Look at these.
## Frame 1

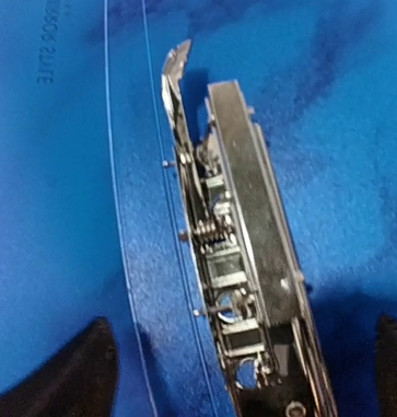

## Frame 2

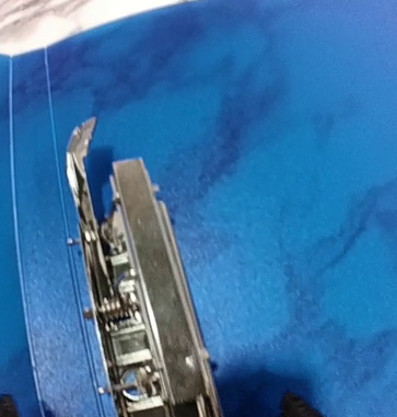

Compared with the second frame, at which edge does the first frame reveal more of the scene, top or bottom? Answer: bottom
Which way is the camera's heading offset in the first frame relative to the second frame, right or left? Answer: left
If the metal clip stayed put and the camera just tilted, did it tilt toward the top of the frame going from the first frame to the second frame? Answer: yes
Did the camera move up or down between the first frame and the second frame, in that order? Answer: up
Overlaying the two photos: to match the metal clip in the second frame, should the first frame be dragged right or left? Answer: left
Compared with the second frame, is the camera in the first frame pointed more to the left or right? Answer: left
